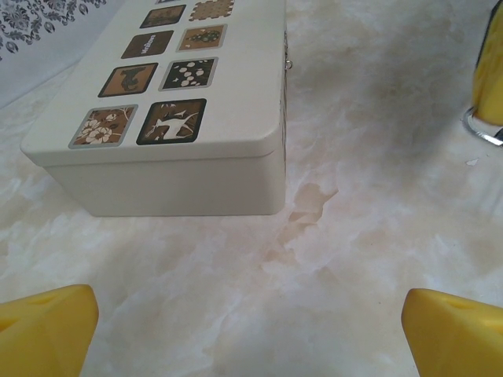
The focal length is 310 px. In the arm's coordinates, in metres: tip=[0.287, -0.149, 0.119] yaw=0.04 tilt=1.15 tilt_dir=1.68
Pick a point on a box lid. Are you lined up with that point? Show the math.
Box lid: pixel (130, 105)
Where the gripper would land if lowered straight down: (279, 369)
Offset right in the picture: about -0.086 m
Offset up in the picture: about 0.147 m
Picture right, in the arm's axes = (cos(yaw), sin(yaw)) = (cos(0.04), sin(0.04)) = (0.999, 0.040)
Picture up, in the arm's axes = (-sin(yaw), cos(yaw)) = (-0.040, 0.999)
Move = offset right * picture right + offset up * picture up = -0.086 * (0.999, 0.040) + 0.147 * (-0.040, 0.999) = (-0.092, 0.143) m
Target = tip + move = (0.287, -0.149) + (-0.092, 0.143) = (0.195, -0.006) m
Length of the move = sqrt((-0.092)^2 + 0.143^2) = 0.170 m
Lined up (within 0.02 m)? 0.170 >= 0.02, so no
